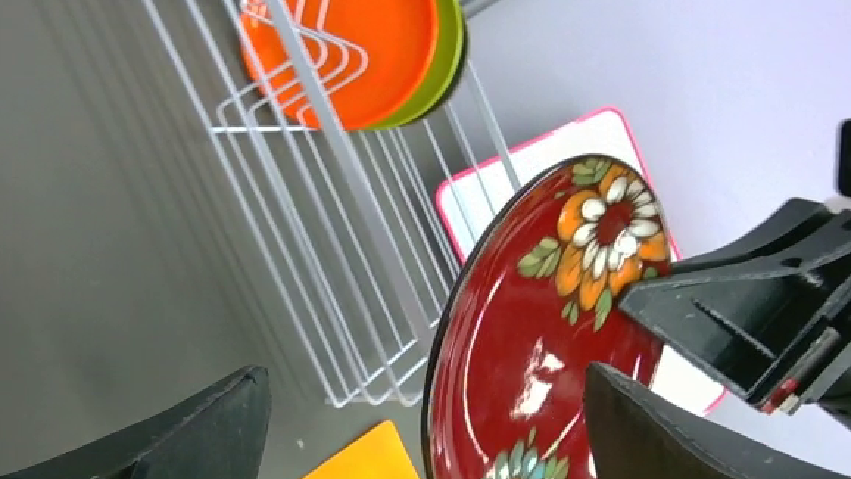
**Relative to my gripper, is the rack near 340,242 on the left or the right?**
Left

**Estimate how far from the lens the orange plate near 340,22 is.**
About 0.431 meters

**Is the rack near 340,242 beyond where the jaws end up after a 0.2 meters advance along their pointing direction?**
Yes

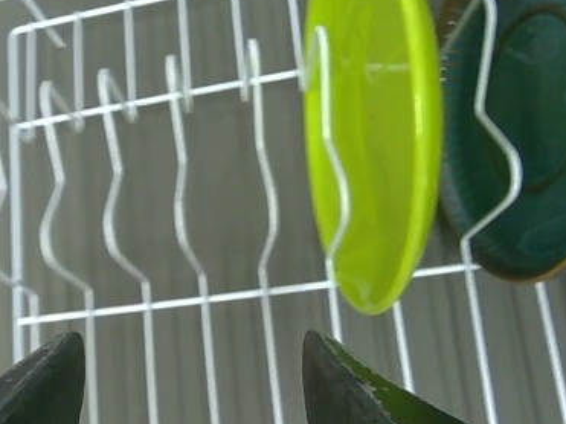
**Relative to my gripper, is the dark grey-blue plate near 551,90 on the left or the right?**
Right

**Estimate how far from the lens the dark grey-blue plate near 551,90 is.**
About 0.223 meters

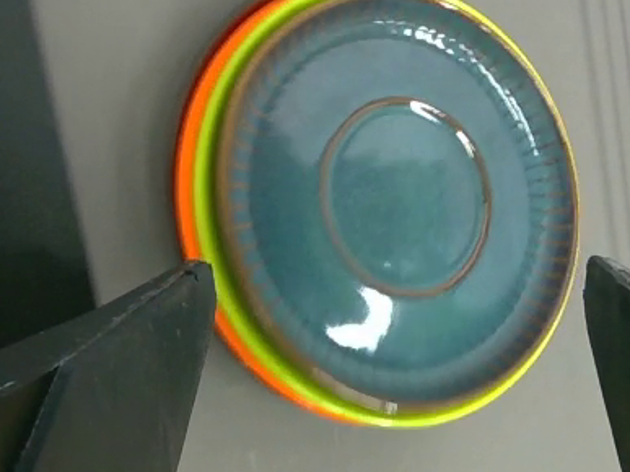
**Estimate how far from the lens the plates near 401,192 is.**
About 0.221 meters

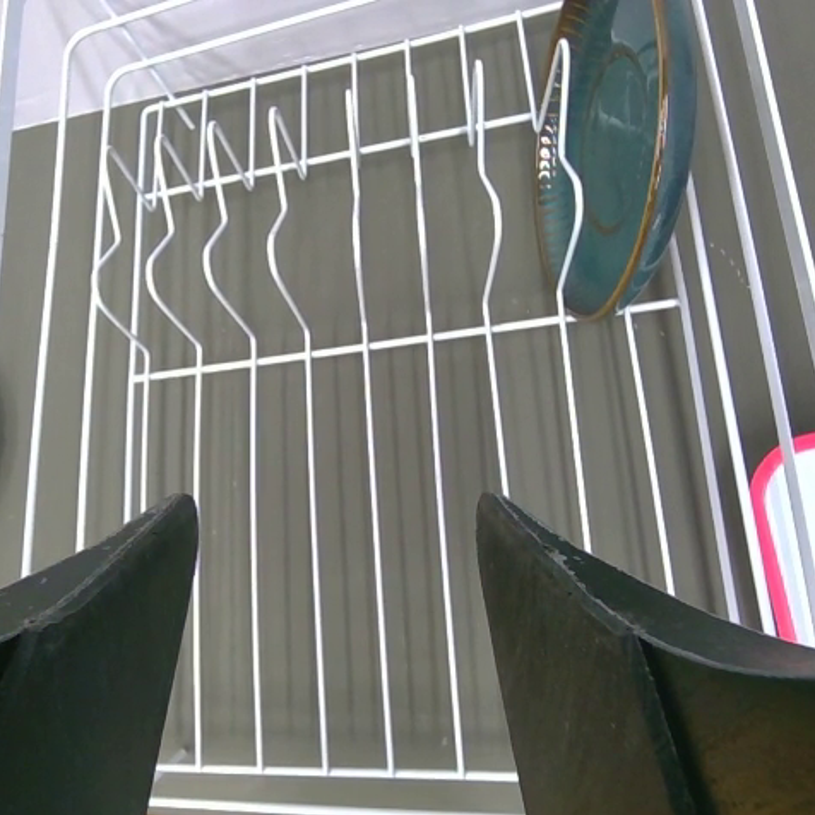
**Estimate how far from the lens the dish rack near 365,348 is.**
About 0.345 meters

